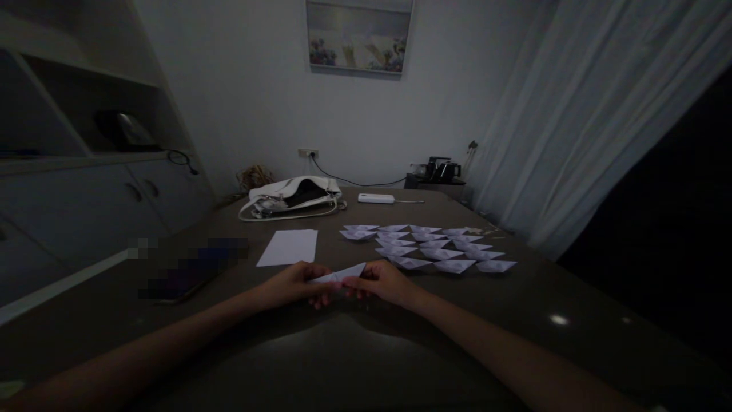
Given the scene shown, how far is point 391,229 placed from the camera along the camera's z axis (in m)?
0.489

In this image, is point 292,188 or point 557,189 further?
point 557,189

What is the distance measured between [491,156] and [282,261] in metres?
1.667

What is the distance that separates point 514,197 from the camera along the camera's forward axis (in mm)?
1202

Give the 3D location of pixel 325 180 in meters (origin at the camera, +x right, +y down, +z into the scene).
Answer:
(-0.162, -0.133, 0.671)

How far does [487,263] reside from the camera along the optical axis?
375mm

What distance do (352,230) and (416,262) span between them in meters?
0.190

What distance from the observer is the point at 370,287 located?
0.837 ft

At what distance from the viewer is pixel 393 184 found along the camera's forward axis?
5.232 ft

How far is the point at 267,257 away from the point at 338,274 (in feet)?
0.607

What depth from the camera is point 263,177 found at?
1.312 meters

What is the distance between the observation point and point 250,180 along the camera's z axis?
1.365 metres

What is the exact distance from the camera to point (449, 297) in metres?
0.507

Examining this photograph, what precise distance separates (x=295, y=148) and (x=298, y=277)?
1480 millimetres

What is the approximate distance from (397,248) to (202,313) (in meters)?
0.326

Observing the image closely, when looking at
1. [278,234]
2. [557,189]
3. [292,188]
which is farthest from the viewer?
[557,189]

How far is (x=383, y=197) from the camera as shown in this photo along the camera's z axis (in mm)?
739

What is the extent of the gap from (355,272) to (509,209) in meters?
1.347

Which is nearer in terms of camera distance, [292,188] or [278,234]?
[278,234]

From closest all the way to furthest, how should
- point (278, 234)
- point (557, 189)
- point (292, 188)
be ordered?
1. point (278, 234)
2. point (292, 188)
3. point (557, 189)

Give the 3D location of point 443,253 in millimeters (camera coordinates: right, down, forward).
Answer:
(164, 134, 407)

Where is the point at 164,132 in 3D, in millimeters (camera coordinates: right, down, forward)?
(-1126, -551, 1005)
